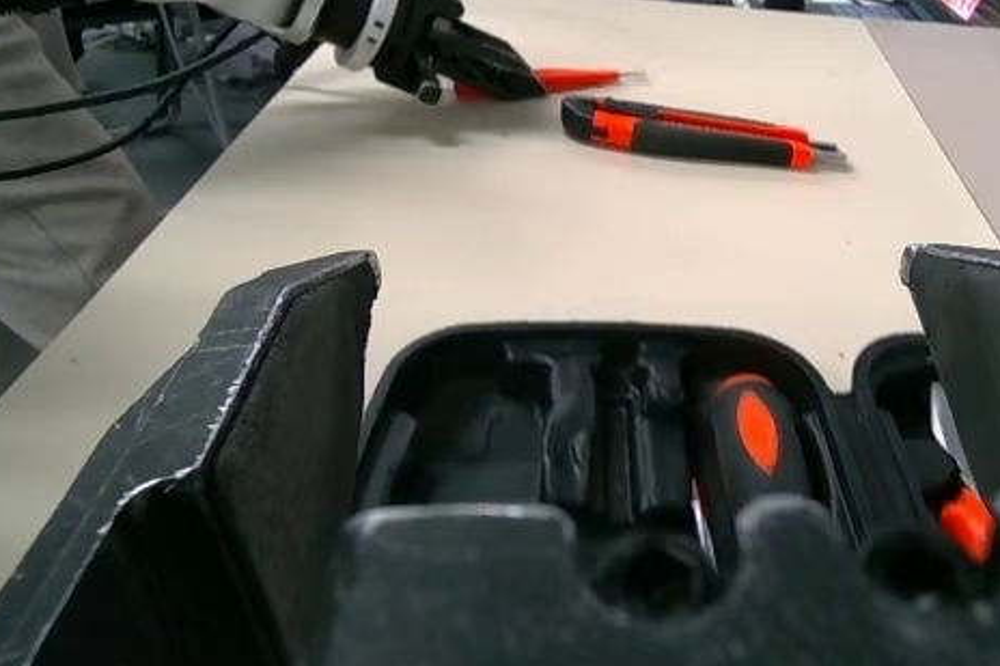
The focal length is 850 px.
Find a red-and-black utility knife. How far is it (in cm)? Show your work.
Pixel: (608, 123)
Edge pixels: (564, 117), (841, 157)
Size in pixels = √((841 - 564)² + (157 - 117)²) = 280 px
True size ≈ 15.5 cm
Depth = focal length × true size / size in pixels = 850 × 15.5 / 280 = 47.1 cm
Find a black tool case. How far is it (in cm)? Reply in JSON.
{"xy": [518, 516], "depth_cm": 4.9}
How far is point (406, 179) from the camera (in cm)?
41.3
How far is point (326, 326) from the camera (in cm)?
8.3
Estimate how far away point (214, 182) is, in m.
0.396
